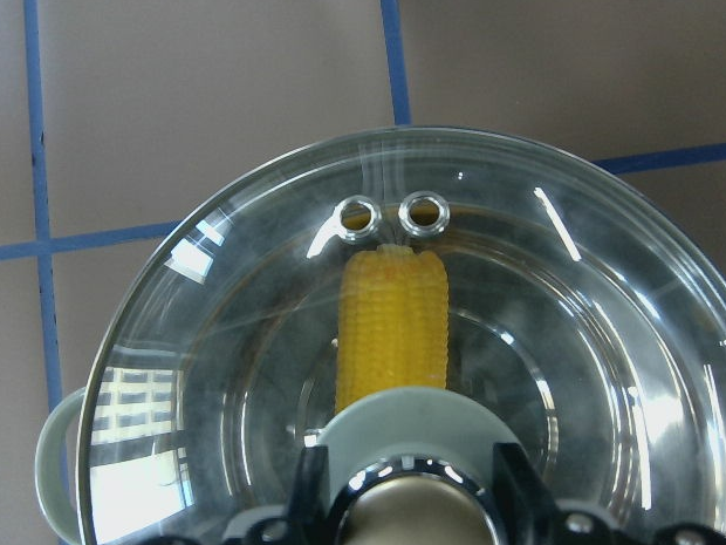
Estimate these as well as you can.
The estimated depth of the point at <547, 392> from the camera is 262 mm.
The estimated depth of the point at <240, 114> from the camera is 351 mm.
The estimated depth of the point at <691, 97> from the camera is 315 mm.
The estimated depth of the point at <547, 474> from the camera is 259 mm.
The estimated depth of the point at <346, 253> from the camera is 230 mm.
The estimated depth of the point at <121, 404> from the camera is 201 mm.
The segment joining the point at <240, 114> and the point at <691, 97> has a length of 276 mm.
